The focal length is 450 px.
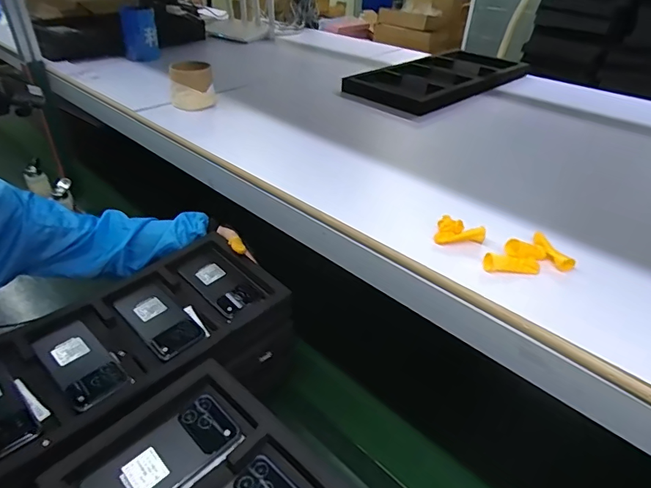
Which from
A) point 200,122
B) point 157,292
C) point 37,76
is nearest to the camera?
point 157,292

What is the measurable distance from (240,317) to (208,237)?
0.653 feet

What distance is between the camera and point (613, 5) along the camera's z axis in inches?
70.72

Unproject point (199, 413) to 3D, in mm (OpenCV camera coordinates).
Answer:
(-151, 202, 530)

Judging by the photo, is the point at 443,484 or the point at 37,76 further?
the point at 37,76

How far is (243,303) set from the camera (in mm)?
747

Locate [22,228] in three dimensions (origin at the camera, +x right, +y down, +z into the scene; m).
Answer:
(-0.518, -0.027, 0.745)

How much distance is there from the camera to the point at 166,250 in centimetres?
83.3

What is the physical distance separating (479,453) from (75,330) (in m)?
0.723

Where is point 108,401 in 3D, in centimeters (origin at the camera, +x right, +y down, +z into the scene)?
(-28.3, 20.5, 57.7)

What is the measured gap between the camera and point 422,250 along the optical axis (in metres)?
1.306

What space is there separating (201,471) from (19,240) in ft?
1.728

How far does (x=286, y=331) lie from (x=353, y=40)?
1.202 meters

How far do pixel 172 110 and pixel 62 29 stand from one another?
0.722m

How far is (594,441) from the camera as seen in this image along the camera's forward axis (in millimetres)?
759

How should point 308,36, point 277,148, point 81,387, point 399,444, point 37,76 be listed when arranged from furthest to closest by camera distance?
point 308,36, point 37,76, point 277,148, point 399,444, point 81,387

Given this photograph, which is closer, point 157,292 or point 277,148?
point 157,292

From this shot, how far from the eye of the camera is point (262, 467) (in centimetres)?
48.7

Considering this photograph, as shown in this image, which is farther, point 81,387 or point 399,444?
point 399,444

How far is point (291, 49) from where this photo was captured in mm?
1554

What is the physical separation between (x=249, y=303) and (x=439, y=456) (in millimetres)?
454

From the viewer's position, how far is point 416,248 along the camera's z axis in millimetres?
1276

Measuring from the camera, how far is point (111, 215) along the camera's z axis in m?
0.838
